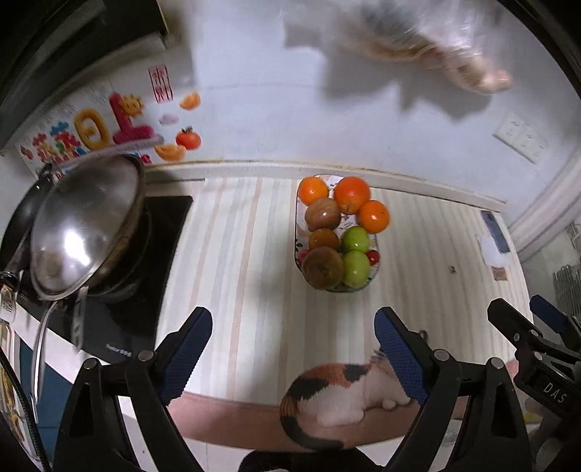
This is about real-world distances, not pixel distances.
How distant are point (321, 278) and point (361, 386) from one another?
20.0 cm

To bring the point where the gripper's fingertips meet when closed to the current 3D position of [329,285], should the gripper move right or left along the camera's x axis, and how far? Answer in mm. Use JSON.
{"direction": "right", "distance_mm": 56}

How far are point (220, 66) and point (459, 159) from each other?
0.57 metres

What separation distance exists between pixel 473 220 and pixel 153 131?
880mm

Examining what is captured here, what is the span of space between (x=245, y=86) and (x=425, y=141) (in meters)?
0.39

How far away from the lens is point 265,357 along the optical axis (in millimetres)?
324

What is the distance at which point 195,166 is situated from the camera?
473mm

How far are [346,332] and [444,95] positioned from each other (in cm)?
48.9

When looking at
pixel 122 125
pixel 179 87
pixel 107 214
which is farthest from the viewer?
pixel 122 125

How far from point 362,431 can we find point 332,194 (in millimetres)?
477

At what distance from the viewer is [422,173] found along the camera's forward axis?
0.48 metres

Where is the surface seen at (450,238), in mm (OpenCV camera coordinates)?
(401, -21, 459)

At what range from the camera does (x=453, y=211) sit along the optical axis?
50.6cm

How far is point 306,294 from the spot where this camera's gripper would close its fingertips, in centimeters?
25.6

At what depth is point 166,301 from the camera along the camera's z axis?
35.6 cm

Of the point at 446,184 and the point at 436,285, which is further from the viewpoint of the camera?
the point at 446,184

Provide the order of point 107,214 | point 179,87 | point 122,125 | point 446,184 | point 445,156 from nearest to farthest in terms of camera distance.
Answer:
point 107,214
point 179,87
point 122,125
point 445,156
point 446,184

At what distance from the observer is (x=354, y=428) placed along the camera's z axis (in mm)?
264

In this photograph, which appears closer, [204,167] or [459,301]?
[459,301]

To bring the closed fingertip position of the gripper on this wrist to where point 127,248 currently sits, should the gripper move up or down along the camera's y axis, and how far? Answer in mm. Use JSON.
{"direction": "up", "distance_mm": 31}

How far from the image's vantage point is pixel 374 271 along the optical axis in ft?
1.24

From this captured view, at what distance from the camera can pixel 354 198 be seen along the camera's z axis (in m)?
0.41

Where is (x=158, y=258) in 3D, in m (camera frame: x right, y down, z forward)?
(-0.270, 0.024, 0.390)

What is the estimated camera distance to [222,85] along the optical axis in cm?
30.9

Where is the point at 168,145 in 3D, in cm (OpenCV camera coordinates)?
(-28.7, -23.6, 42.0)

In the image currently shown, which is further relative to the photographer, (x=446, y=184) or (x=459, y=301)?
(x=446, y=184)

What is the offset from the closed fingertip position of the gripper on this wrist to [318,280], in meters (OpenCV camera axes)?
(0.038, 0.015, 0.188)
